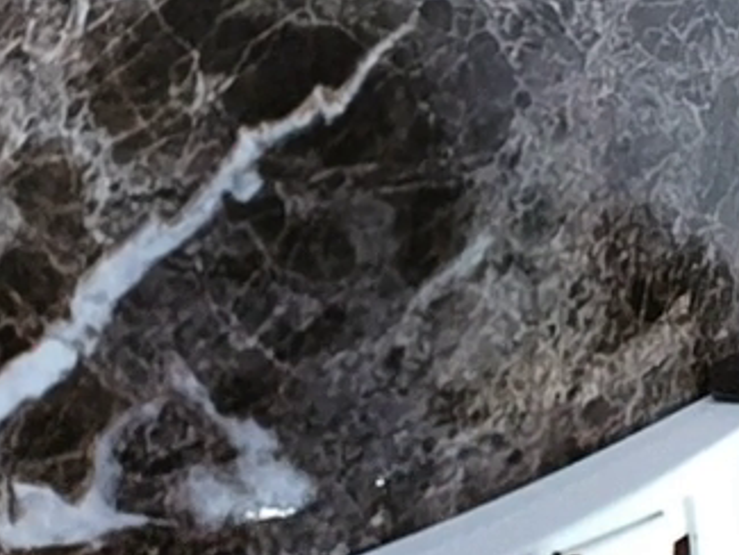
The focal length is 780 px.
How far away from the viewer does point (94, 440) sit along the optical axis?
0.095 m

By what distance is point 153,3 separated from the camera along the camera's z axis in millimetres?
97

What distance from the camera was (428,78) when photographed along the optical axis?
0.385 ft

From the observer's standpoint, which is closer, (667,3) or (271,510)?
(271,510)

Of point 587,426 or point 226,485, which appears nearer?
point 226,485

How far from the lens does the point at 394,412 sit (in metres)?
0.115

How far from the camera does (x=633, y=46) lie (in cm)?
13.9

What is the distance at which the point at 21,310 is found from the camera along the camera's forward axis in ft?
0.296

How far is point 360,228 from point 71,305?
4.2cm

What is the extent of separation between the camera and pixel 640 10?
0.460 ft

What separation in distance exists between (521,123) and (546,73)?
0.011 m

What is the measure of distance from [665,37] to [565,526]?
9.7cm

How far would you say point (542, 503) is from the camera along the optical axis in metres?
0.113

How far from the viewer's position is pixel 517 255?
0.411 ft

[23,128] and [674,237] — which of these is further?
[674,237]

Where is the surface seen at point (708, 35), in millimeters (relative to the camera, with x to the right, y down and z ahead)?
(73, -51, 151)

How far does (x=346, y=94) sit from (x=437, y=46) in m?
0.019

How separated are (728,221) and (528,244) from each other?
5.7 cm

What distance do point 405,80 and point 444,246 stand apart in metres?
0.026

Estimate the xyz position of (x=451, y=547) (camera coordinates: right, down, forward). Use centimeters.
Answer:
(1.1, 3.8, 10.5)

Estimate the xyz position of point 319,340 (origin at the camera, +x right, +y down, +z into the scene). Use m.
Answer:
(-0.007, 0.009, 0.109)
